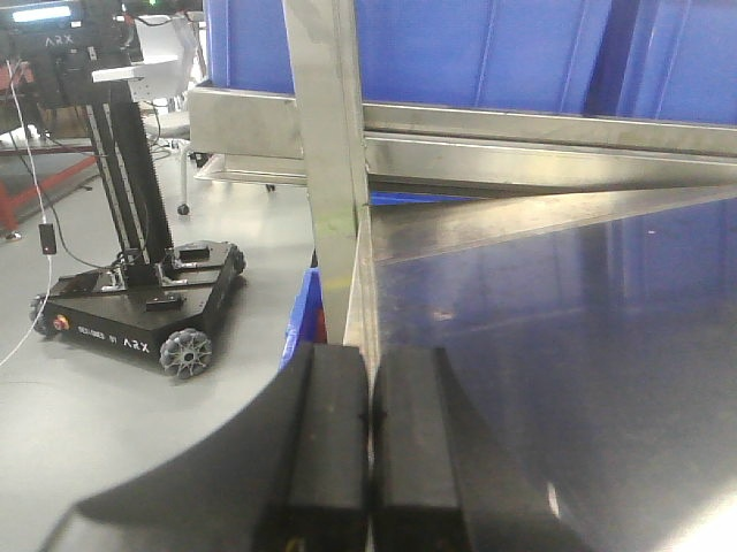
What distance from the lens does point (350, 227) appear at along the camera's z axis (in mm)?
617

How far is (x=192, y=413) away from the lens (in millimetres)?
1429

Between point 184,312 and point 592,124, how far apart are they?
51.15 inches

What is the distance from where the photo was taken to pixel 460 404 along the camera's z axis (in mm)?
93

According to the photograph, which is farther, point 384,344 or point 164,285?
point 164,285

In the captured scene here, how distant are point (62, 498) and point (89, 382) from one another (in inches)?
16.51

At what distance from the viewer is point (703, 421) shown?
28.9 centimetres

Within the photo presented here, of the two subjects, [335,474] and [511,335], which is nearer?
[335,474]

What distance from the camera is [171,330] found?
1.588 metres

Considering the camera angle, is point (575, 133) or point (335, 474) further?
point (575, 133)

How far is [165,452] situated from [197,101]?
3.221ft

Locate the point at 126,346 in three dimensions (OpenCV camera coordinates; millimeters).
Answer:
(-661, 278, 1648)

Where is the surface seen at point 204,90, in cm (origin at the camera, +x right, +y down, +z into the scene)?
(-16.3, -17.4, 61.8)

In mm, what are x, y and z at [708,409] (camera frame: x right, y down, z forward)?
(182, 83, 296)

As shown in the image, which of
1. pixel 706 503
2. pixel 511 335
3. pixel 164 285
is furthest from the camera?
pixel 164 285

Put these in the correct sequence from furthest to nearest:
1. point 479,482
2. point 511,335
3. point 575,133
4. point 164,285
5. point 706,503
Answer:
point 164,285 > point 575,133 > point 511,335 > point 706,503 > point 479,482

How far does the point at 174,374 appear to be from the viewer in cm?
156.2

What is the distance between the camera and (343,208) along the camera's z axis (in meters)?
0.608

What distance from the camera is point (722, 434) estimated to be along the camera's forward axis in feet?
0.923

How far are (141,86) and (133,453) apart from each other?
90.8cm

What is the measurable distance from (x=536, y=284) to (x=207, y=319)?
137.4cm

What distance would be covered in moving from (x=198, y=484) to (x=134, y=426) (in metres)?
1.490

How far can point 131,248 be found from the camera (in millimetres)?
1691
